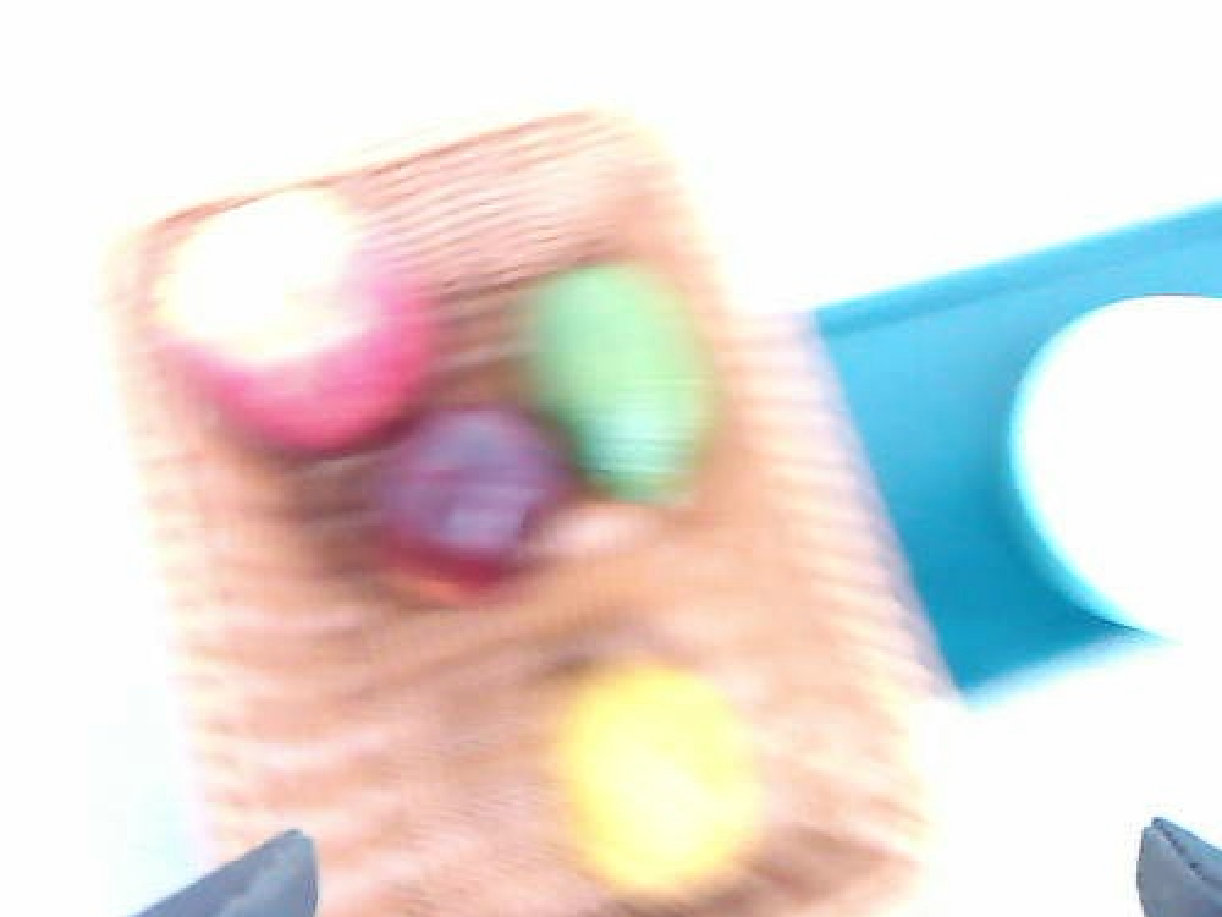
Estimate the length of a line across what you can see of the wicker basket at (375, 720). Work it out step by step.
Physical size: about 23.3 cm
Edges: (194, 704), (879, 522)
Size in pixels = sqrt((879 - 194)^2 + (704 - 522)^2) = 709 px
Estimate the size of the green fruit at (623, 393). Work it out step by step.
Physical size: about 7.6 cm
Edges: (609, 266), (635, 499)
Size in pixels = sqrt((635 - 609)^2 + (499 - 266)^2) = 234 px
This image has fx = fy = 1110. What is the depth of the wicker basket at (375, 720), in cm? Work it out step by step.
Distance from the camera = focal length * physical size / size in pixels = 1110 * 23.3 / 709 = 36.5 cm
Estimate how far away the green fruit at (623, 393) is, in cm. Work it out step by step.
Distance from the camera = focal length * physical size / size in pixels = 1110 * 7.6 / 234 = 36.1 cm
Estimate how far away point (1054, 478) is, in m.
0.406
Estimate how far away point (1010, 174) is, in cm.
46.1
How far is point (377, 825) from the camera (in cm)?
34.9
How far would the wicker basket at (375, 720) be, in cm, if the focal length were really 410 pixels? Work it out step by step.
Distance from the camera = focal length * physical size / size in pixels = 410 * 23.3 / 709 = 13.5 cm
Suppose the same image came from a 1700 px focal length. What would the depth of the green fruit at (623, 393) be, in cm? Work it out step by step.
Distance from the camera = focal length * physical size / size in pixels = 1700 * 7.6 / 234 = 55.2 cm
